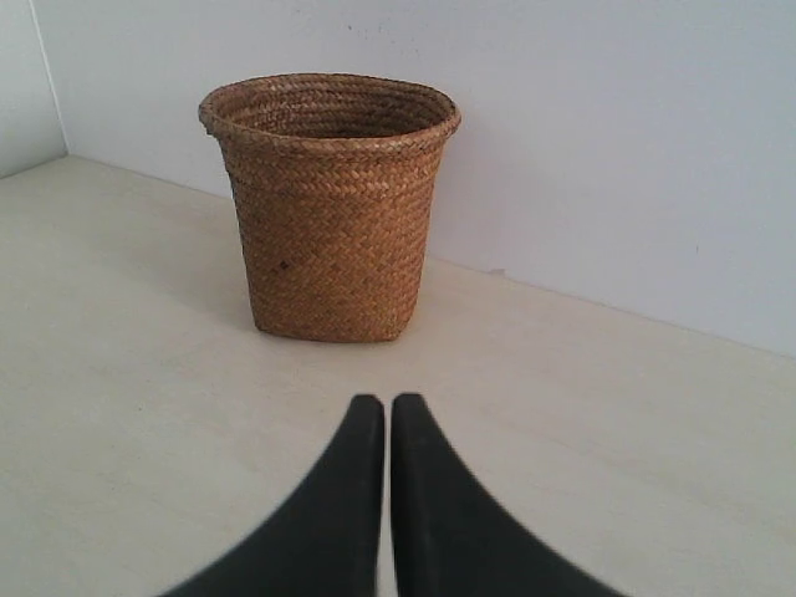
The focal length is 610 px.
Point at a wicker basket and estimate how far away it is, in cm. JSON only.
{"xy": [332, 156], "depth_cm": 52.0}
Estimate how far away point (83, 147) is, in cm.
109.1
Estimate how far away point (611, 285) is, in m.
0.723
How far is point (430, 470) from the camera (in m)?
0.086
